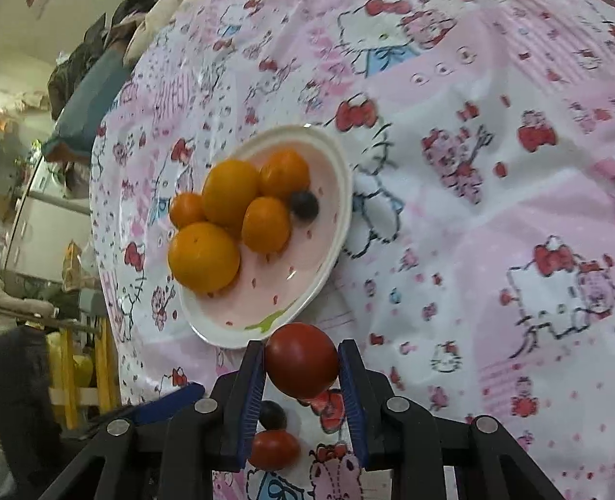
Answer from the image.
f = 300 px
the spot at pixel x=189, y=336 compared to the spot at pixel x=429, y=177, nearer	the spot at pixel x=429, y=177
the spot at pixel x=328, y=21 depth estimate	285 millimeters
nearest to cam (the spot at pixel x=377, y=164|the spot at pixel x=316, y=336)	the spot at pixel x=316, y=336
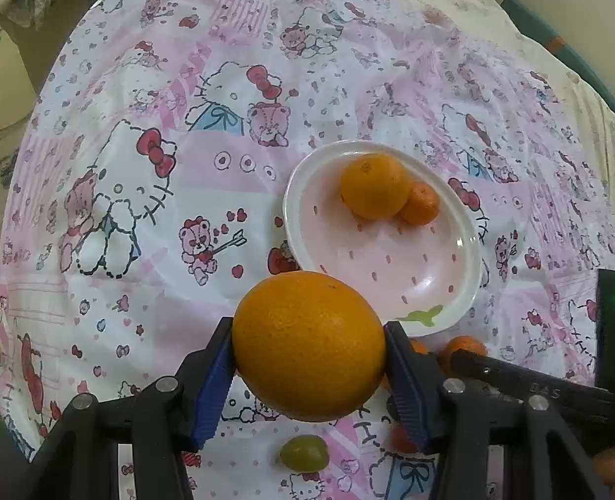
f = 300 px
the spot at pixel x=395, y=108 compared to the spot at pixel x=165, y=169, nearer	the spot at pixel x=165, y=169
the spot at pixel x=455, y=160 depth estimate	341 millimeters
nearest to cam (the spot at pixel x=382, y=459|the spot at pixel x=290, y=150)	the spot at pixel x=382, y=459
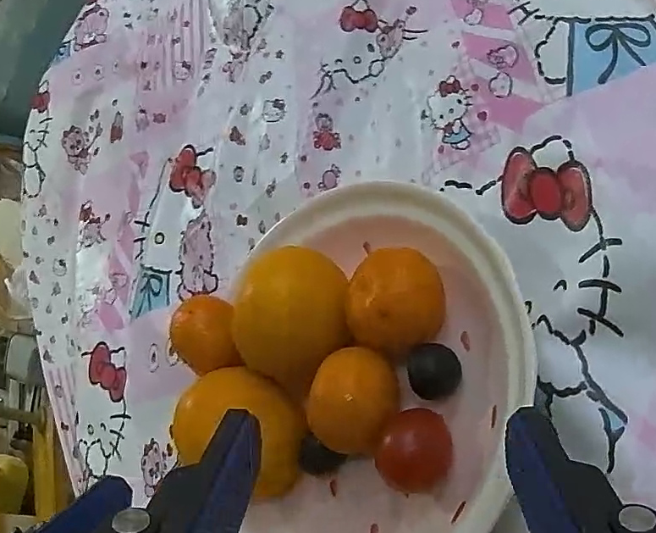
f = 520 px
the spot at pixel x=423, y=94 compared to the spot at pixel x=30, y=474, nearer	the spot at pixel x=423, y=94
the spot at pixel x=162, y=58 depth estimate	458 millimeters
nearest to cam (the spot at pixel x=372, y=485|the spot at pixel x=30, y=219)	the spot at pixel x=372, y=485
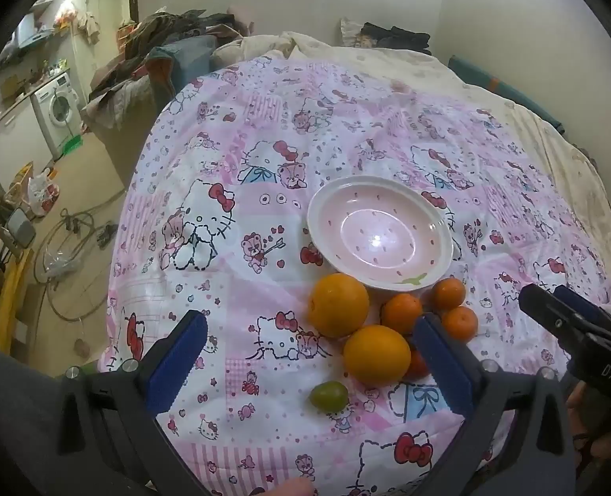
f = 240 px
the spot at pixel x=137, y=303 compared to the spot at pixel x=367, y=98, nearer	the spot at pixel x=137, y=303
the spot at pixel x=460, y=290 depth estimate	237 millimeters
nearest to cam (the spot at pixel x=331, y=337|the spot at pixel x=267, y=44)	the spot at pixel x=331, y=337
